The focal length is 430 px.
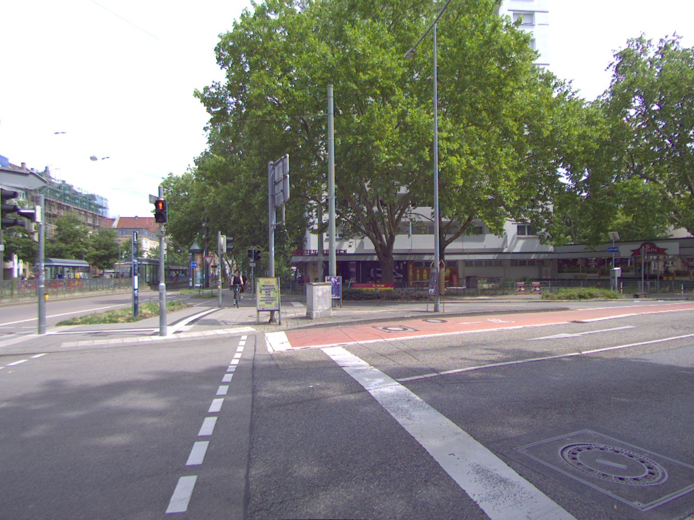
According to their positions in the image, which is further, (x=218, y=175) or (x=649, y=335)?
(x=218, y=175)

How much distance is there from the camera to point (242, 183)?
2672cm

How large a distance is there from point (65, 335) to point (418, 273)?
122 ft

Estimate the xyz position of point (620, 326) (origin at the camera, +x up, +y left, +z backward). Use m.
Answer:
(-1.66, -7.07, -11.40)

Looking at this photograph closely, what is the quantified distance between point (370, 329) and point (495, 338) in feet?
9.90

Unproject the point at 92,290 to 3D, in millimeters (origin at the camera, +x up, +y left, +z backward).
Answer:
(-2305, 20284, -32998)

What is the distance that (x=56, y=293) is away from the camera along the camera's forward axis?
27671 mm

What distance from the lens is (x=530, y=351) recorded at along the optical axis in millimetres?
7940

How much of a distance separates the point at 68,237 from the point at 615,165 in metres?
77.5

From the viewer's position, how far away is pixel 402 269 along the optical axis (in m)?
44.6

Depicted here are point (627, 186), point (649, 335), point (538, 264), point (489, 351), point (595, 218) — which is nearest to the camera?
point (489, 351)

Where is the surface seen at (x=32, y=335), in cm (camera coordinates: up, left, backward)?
(-182, 787, -1030)

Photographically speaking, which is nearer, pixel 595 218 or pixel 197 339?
pixel 197 339

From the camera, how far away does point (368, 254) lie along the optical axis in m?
42.0

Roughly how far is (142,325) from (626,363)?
36.5 feet

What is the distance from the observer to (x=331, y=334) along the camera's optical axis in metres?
10.1

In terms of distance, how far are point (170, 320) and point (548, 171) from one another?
3528 centimetres

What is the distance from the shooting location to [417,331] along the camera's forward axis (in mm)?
10953

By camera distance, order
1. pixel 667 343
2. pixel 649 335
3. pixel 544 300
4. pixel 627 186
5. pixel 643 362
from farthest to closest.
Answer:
pixel 627 186, pixel 544 300, pixel 649 335, pixel 667 343, pixel 643 362

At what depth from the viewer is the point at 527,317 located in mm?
13830

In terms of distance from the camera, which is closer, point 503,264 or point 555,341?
point 555,341

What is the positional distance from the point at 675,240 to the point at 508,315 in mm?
34730

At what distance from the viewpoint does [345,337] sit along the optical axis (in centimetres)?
1002
